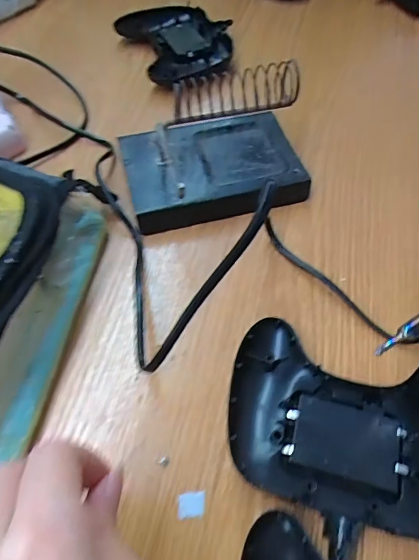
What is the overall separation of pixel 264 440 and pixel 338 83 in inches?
19.16

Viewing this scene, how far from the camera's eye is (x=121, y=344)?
255mm

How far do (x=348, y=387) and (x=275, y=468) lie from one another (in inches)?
2.21

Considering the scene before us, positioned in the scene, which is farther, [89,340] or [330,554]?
[89,340]

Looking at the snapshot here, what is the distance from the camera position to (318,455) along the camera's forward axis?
205 mm

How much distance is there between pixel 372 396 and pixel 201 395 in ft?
0.30

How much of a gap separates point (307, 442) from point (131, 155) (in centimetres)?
22.8

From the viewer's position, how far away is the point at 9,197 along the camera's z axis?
239 mm

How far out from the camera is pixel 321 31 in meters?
0.50

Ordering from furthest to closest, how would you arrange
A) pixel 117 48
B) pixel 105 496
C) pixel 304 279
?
pixel 117 48, pixel 304 279, pixel 105 496

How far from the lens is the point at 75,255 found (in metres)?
0.27

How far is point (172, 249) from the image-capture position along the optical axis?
11.50 inches

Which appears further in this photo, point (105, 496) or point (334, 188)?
point (334, 188)

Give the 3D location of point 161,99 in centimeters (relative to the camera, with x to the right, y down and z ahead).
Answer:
(-4.2, -16.0, 37.8)

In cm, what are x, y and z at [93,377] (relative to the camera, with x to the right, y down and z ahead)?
(-6.7, 5.6, 24.4)

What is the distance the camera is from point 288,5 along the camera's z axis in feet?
1.59

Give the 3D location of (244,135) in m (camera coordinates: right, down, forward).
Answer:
(0.027, -0.113, 0.332)

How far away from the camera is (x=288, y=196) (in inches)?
12.16

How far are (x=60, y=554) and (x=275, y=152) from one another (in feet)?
0.94

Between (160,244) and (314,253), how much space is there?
10.5 centimetres

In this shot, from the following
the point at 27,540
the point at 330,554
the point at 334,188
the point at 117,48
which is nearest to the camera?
the point at 27,540

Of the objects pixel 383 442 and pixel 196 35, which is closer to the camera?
pixel 383 442

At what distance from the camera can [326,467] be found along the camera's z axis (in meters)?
0.20
